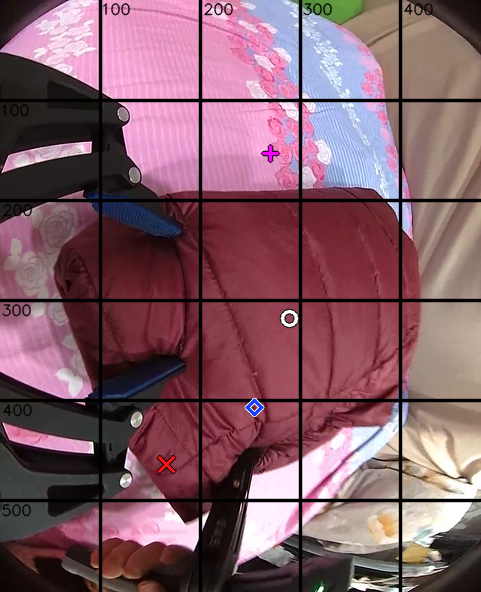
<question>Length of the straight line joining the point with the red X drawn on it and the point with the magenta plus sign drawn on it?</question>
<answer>11.7 inches</answer>
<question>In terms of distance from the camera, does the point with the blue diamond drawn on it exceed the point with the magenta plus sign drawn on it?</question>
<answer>no</answer>
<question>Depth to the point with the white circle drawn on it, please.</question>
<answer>5.0 inches</answer>
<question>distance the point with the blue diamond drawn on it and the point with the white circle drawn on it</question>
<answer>2.3 inches</answer>
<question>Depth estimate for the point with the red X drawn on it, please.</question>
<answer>4.6 inches</answer>
